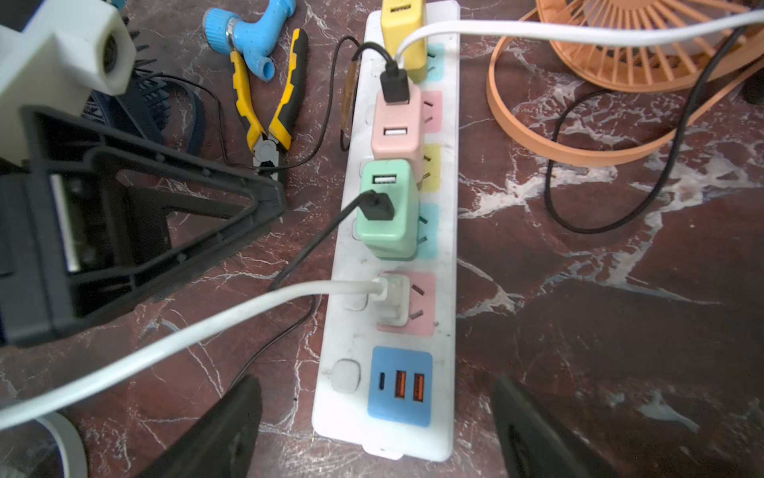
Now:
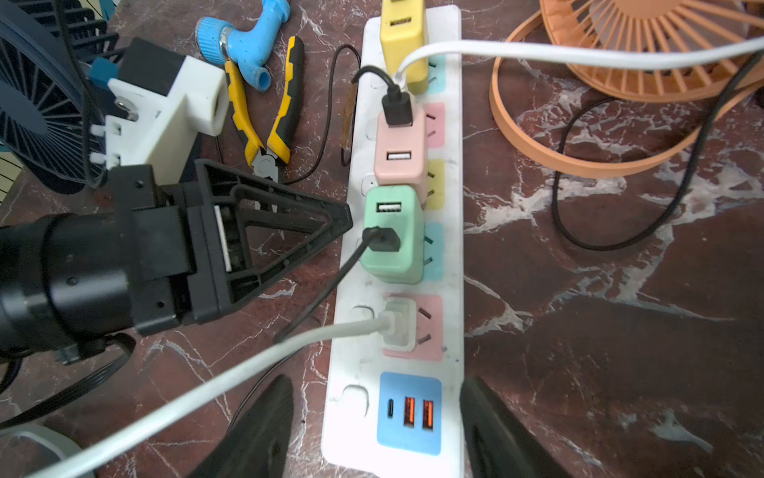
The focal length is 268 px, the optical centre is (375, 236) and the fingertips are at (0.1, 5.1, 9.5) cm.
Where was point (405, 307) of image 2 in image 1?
[398, 280]
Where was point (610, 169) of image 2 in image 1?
[601, 157]
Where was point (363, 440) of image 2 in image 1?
[354, 413]
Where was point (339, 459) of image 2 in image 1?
[329, 432]
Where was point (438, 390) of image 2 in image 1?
[429, 364]
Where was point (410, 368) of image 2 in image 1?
[402, 342]
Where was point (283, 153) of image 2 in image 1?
[284, 138]
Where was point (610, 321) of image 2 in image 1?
[600, 303]
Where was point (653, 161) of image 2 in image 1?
[642, 149]
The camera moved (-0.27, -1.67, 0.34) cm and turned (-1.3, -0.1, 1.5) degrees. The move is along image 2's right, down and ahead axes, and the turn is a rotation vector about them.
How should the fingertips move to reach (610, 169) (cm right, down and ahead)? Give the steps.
Same point in image 1: (601, 157)
Lens distortion: small
Corrected for the turn = (601, 157) rotated by (1.3, 0.1, -1.5) degrees = (601, 144)
Shift in y = 144 - 169 = -25 px
Pixels from centre = 144 - 236 = -92 px
Depth = (focal length · move down - pixels from centre · move ahead) / shift = (268 · (-1.67) - (-92) · 0.34) / (-25) = (-447.56 - (-31.28)) / (-25) = -416.28 / (-25) = 16.7 cm
Right of the camera ≈ 14.7 cm
Down from the camera ≈ -3.9 cm
Offset = (right, down, depth) - fingertips = (14.7, -3.9, 16.7) - (0.1, 5.1, 9.5) = (14.6, -9.0, 7.2) cm
Between the fingers? no
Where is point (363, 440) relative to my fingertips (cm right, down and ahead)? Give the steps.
Same point in image 1: (354, 413)
Lens distortion: small
Corrected for the turn = (354, 413) rotated by (1.3, 0.1, -1.5) degrees = (359, 405)
Shift in y = 405 - 440 = -35 px
Pixels from centre = 405 - 236 = 169 px
Depth = (focal length · move down - pixels from centre · move ahead) / shift = (268 · (-1.67) - 169 · 0.34) / (-35) = (-447.56 - 57.46) / (-35) = -505.02 / (-35) = 14.4 cm
Right of the camera ≈ -0.7 cm
Down from the camera ≈ 10.2 cm
Offset = (right, down, depth) - fingertips = (-0.7, 10.2, 14.4) - (0.1, 5.1, 9.5) = (-0.8, 5.1, 4.9) cm
Between the fingers? no
